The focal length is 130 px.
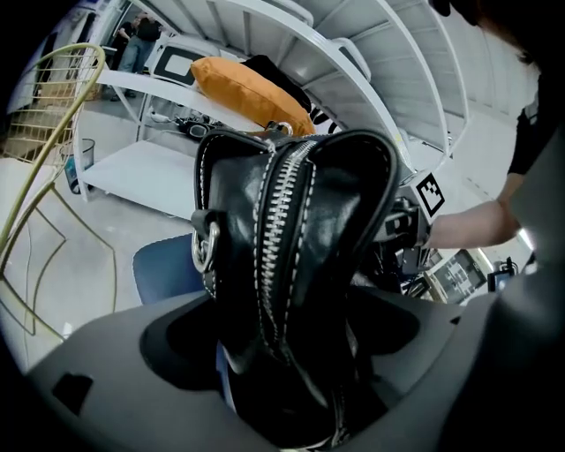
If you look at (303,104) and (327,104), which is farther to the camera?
(327,104)

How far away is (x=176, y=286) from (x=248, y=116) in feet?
1.541

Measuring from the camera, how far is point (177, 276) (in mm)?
192

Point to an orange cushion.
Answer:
(247,84)

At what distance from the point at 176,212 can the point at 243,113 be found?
0.553 meters

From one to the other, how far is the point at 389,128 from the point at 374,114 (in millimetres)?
98

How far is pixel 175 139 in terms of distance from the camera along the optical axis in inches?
31.05

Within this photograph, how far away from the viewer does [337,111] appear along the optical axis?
77.2cm

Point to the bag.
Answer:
[300, 229]

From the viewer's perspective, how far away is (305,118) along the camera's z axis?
357mm

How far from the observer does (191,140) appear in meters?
0.850

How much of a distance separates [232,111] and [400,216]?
1.636ft

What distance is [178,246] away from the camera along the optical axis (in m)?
0.229

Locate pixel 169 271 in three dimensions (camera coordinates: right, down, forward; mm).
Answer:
(-203, 82, 189)

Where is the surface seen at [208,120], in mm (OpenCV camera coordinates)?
(-642, -905, 878)

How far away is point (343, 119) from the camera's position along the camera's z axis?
2.719 feet

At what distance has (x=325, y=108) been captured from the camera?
0.799 metres
